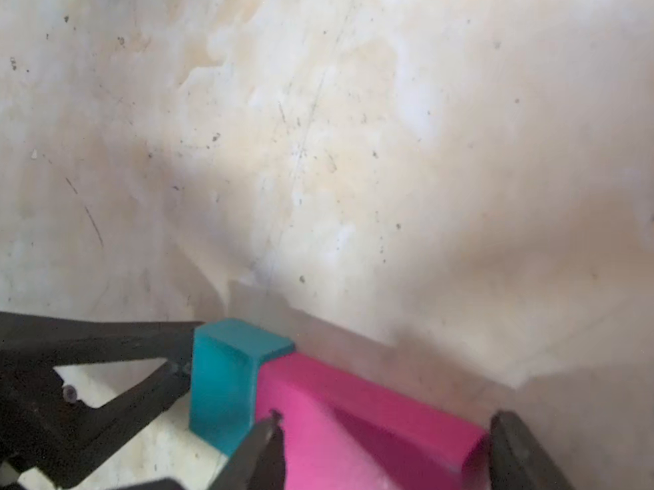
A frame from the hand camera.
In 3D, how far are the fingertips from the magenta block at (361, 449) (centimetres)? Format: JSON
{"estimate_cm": 0.8}
